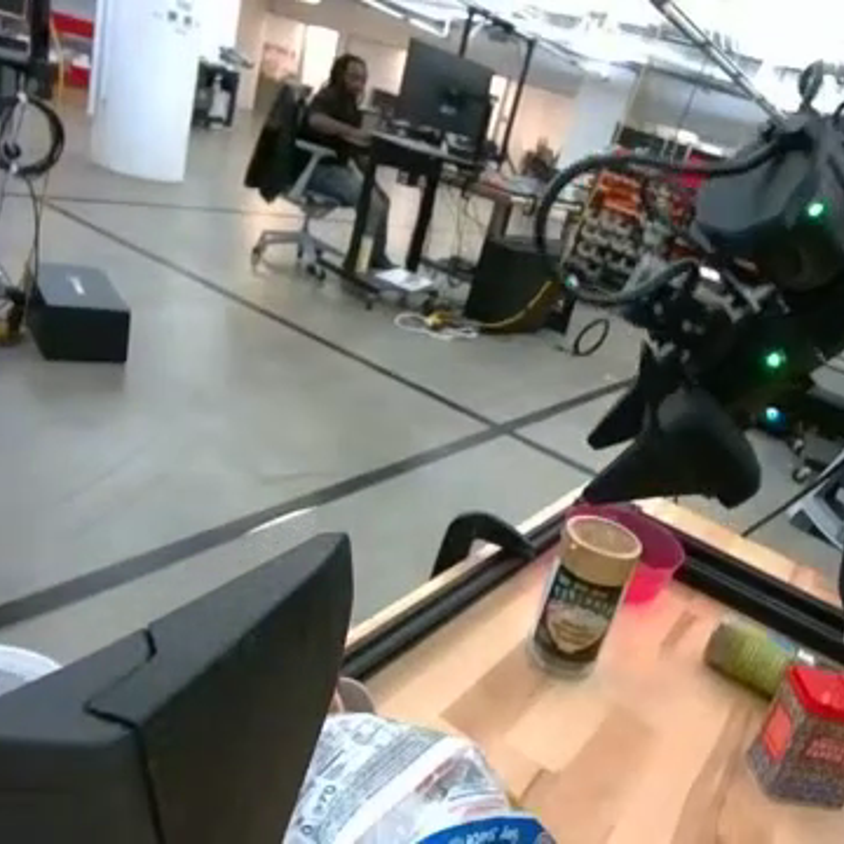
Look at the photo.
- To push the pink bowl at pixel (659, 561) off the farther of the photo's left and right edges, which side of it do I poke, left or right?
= right
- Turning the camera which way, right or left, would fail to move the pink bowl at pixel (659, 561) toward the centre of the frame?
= left
